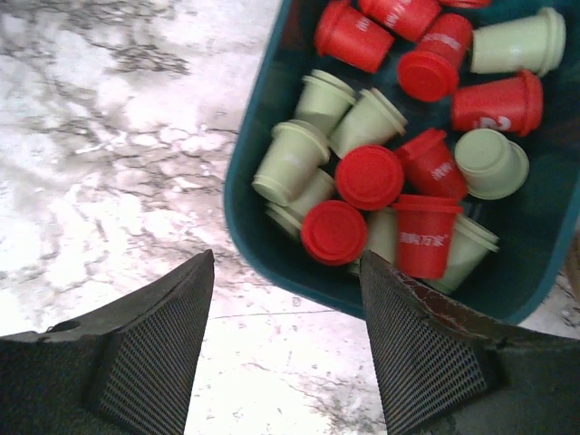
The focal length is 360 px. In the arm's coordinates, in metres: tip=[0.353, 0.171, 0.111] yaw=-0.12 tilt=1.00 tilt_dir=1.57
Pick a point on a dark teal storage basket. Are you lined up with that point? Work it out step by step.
Dark teal storage basket: at (532, 221)
Where the gripper would land if lowered vertically: (305, 261)
Offset right in the image ~ 0.120 m
Offset up in the image ~ 0.018 m
Image right, in the arm's axes = (cos(yaw), sin(yaw)) = (cos(-0.12), sin(-0.12)) = (0.993, -0.120)
Image up, in the arm's axes = (-sin(yaw), cos(yaw)) = (0.120, 0.993)
Move = offset right * image right + offset up * image up = 0.120 * (0.993, -0.120) + 0.018 * (0.120, 0.993) = (0.121, 0.003) m
Target = tip + move = (0.353, 0.171) + (0.121, 0.003) = (0.474, 0.174) m
Distance to move = sqrt(0.121**2 + 0.003**2) = 0.121 m
Lined up (within 0.02 m)? 0.121 >= 0.02, so no
